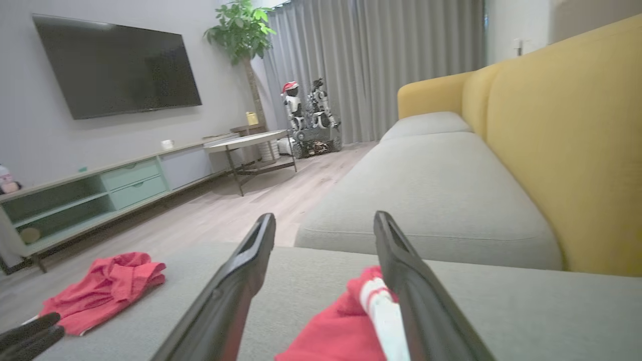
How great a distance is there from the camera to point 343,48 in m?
3.446

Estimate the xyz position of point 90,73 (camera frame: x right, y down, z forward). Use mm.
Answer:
(-1800, -995, 1838)

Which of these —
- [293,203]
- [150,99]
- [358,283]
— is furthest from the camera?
[150,99]

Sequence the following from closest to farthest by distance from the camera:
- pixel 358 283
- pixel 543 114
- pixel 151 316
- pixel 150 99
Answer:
pixel 358 283 → pixel 151 316 → pixel 543 114 → pixel 150 99

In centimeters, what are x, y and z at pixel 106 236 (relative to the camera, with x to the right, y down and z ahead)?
(-167.2, 28.1, 187.1)

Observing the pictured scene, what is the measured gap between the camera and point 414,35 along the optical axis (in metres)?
3.072

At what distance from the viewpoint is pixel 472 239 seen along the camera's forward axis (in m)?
0.466

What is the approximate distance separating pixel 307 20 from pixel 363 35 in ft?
2.869

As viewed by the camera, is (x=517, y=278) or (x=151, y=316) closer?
(x=517, y=278)

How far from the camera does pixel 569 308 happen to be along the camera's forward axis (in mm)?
243

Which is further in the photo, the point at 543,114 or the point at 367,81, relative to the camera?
the point at 367,81

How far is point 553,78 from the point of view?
512 mm

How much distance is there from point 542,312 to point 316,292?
0.824 ft

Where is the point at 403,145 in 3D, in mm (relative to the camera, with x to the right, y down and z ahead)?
(406, -277, 1224)

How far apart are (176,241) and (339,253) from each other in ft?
4.776

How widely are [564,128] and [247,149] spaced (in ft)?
10.713

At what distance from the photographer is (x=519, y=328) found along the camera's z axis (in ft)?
0.760

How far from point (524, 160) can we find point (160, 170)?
8.016 ft

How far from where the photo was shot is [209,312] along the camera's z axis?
2.59 inches

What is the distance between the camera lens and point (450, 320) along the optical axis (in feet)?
0.202

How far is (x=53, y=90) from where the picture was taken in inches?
66.36

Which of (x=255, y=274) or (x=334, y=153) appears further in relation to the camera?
(x=334, y=153)

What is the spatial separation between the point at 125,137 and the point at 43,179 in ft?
2.259
